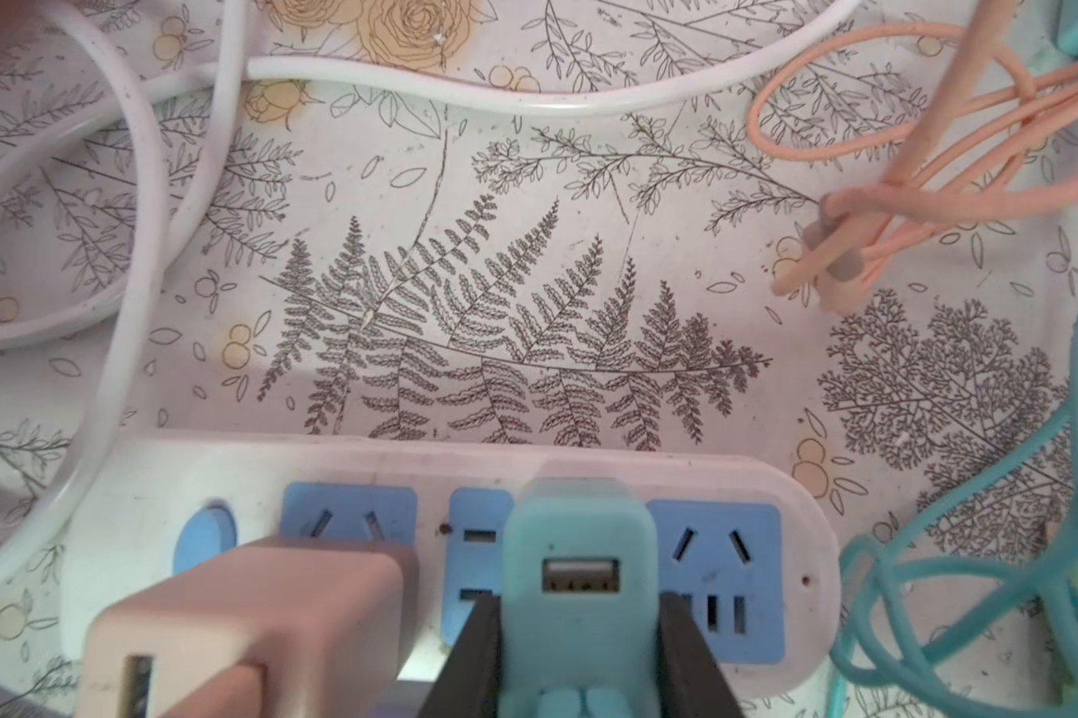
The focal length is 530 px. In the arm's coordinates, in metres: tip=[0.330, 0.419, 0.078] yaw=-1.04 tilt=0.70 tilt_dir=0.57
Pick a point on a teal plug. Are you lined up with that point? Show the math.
Teal plug: at (580, 604)
Going straight down, the gripper lands at: (575, 628)
Gap right in the image ≈ 0.001 m
Gap up in the image ≈ 0.006 m
Image right, in the arm's axes = (cos(yaw), sin(yaw)) = (cos(-1.04), sin(-1.04)) = (0.506, -0.862)
Image up, in the arm's axes = (-sin(yaw), cos(yaw)) = (0.862, 0.506)
Move = gap right × image right + gap up × image up = 0.001 × (0.506, -0.862) + 0.006 × (0.862, 0.506) = (0.006, 0.002) m
New position = tip + move = (0.330, 0.419) + (0.006, 0.002) = (0.336, 0.421) m
Distance to move = √(0.006² + 0.002²) = 0.006 m
Lined up (within 0.02 m)? 0.006 < 0.02, so yes
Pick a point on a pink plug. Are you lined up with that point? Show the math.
Pink plug: at (225, 651)
Going straight down, the gripper lands at: (575, 628)
Gap right in the image ≈ -0.054 m
Gap up in the image ≈ 0.001 m
Image right, in the arm's axes = (cos(yaw), sin(yaw)) = (cos(-1.04), sin(-1.04)) = (0.506, -0.862)
Image up, in the arm's axes = (-sin(yaw), cos(yaw)) = (0.862, 0.506)
Move = gap right × image right + gap up × image up = -0.054 × (0.506, -0.862) + 0.001 × (0.862, 0.506) = (-0.026, 0.047) m
New position = tip + move = (0.330, 0.419) + (-0.026, 0.047) = (0.304, 0.466) m
Distance to move = √((-0.026)² + 0.047²) = 0.054 m
Lined up (within 0.02 m)? 0.054 ≥ 0.02, so no
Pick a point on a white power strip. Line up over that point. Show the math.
White power strip: at (359, 470)
Going straight down, the gripper lands at: (575, 628)
Gap right in the image ≈ -0.055 m
Gap up in the image ≈ 0.024 m
Image right, in the arm's axes = (cos(yaw), sin(yaw)) = (cos(-1.04), sin(-1.04)) = (0.506, -0.862)
Image up, in the arm's axes = (-sin(yaw), cos(yaw)) = (0.862, 0.506)
Move = gap right × image right + gap up × image up = -0.055 × (0.506, -0.862) + 0.024 × (0.862, 0.506) = (-0.007, 0.060) m
New position = tip + move = (0.330, 0.419) + (-0.007, 0.060) = (0.323, 0.479) m
Distance to move = √((-0.007)² + 0.060²) = 0.060 m
Already lined up (within 0.02 m)? 0.060 ≥ 0.02, so no
